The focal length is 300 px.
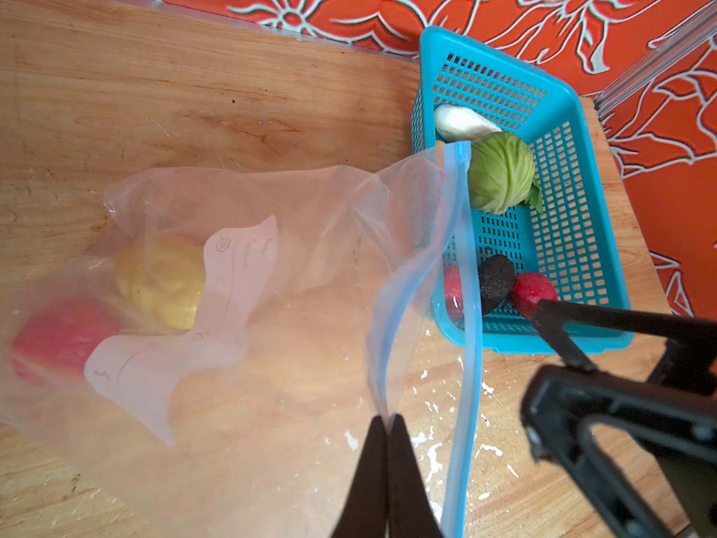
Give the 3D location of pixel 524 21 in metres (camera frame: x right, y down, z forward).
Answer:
(0.273, -0.382, 0.462)

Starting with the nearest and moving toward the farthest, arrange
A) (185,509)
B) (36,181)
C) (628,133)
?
(185,509) < (36,181) < (628,133)

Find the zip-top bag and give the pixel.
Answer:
(320,233)

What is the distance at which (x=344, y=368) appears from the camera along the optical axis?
327 mm

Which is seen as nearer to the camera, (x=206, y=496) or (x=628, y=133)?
(x=206, y=496)

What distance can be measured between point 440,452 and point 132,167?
1.397 ft

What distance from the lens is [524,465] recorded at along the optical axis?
356 millimetres

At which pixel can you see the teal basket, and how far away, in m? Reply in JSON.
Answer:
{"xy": [600, 233], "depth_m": 0.358}

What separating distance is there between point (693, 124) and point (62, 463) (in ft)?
3.232

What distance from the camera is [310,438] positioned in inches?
11.93

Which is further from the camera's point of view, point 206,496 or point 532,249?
point 532,249

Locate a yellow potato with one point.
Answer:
(161, 279)

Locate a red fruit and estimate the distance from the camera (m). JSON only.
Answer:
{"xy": [58, 335], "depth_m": 0.270}

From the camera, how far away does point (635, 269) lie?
51.0 centimetres

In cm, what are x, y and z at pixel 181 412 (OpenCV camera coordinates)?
(-15.2, 11.6, 28.1)

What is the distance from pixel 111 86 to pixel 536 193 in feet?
1.760

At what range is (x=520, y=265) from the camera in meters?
0.432

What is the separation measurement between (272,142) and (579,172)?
41.0 cm

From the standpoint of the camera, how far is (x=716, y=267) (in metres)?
0.504

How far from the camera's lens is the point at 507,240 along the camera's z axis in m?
0.436

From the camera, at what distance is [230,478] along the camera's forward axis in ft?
0.914

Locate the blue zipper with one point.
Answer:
(466, 279)
